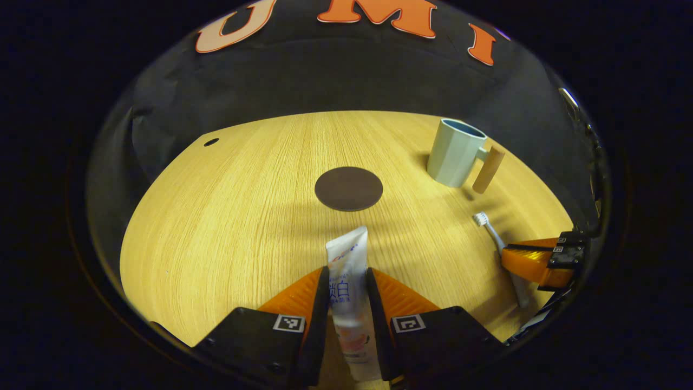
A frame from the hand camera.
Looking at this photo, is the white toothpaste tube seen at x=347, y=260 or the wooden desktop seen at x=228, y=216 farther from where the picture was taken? the wooden desktop
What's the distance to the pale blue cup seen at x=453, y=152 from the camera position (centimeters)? 19.6 centimetres
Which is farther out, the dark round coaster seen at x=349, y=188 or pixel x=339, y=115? pixel x=339, y=115
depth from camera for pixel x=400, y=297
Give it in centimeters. 9.1 centimetres
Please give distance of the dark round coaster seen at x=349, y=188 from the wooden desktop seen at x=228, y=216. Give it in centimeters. 17.8 centimetres
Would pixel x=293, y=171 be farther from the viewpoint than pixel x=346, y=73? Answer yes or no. no
